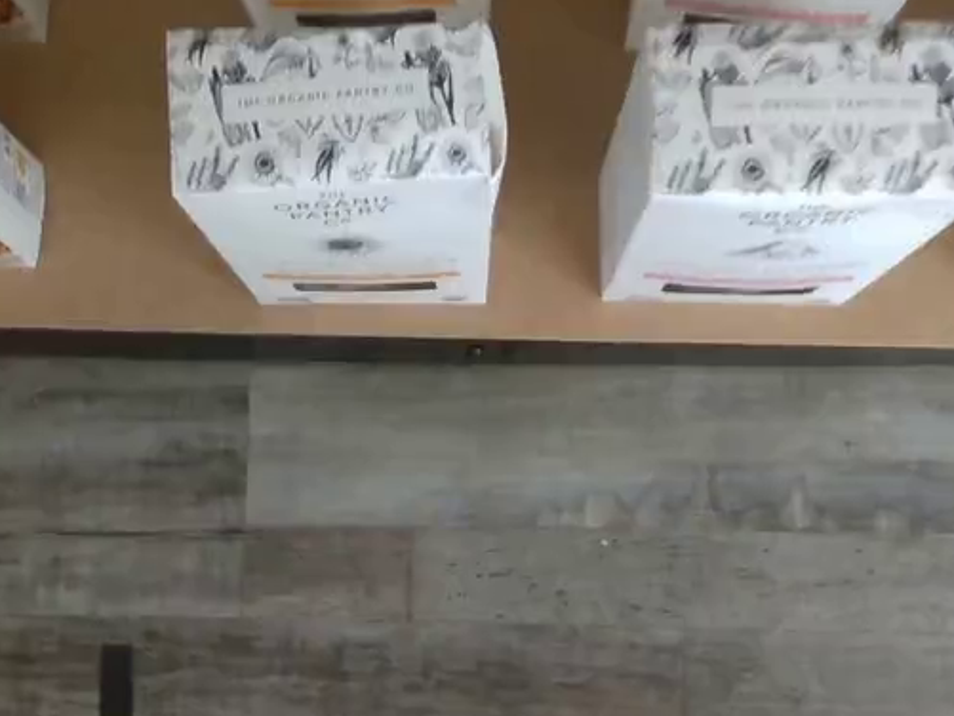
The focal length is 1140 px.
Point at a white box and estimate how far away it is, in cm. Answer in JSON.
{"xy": [341, 155], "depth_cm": 42.0}
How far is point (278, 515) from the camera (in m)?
0.66
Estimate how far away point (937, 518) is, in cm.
63.2
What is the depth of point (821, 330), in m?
0.58
